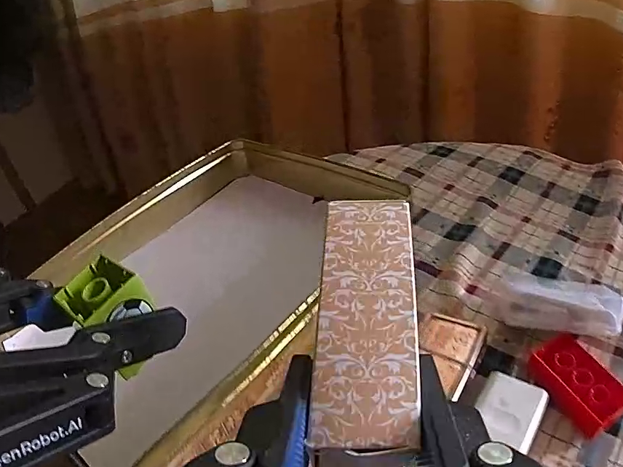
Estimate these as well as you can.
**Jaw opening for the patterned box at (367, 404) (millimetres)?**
24 millimetres

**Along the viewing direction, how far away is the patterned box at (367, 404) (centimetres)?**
9.6 centimetres

